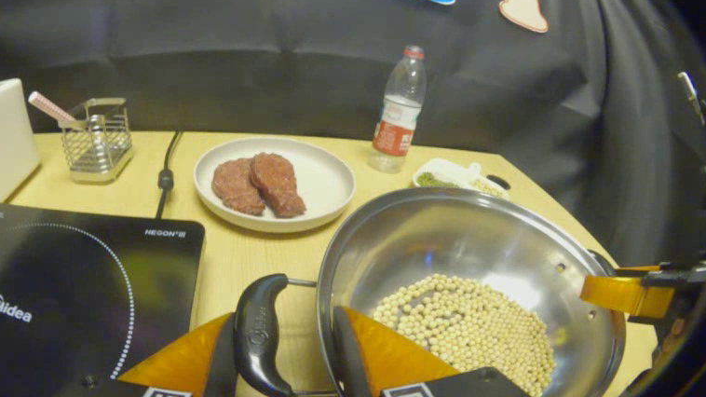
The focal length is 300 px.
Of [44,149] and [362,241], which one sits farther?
[44,149]

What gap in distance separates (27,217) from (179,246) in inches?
7.02

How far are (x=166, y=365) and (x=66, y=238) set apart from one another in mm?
195

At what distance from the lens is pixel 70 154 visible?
275 millimetres

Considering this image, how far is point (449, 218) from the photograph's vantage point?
28.8 centimetres

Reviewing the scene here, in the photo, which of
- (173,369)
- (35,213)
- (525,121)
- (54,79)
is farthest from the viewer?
(525,121)

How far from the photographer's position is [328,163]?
0.444 meters

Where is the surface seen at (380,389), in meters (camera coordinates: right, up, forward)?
(0.014, -0.072, 0.081)

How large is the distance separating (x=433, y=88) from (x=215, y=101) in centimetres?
44.6

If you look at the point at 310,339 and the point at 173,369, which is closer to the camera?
the point at 173,369

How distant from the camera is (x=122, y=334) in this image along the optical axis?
0.412 ft

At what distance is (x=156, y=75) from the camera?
40.1cm

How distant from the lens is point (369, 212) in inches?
9.18

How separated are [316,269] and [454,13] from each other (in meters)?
0.631

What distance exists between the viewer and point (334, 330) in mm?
136

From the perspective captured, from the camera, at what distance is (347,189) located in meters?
0.396

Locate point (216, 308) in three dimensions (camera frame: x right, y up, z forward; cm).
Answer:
(-11.4, -11.2, 22.6)

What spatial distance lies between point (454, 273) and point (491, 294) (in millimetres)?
51

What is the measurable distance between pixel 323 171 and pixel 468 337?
0.324 m

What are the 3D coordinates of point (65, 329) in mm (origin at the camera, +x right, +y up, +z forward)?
(-174, -103, 104)

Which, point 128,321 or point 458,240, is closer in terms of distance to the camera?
point 128,321

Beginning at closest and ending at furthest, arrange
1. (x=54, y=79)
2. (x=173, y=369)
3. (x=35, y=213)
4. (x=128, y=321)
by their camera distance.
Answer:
(x=173, y=369), (x=128, y=321), (x=35, y=213), (x=54, y=79)

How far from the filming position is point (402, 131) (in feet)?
1.511
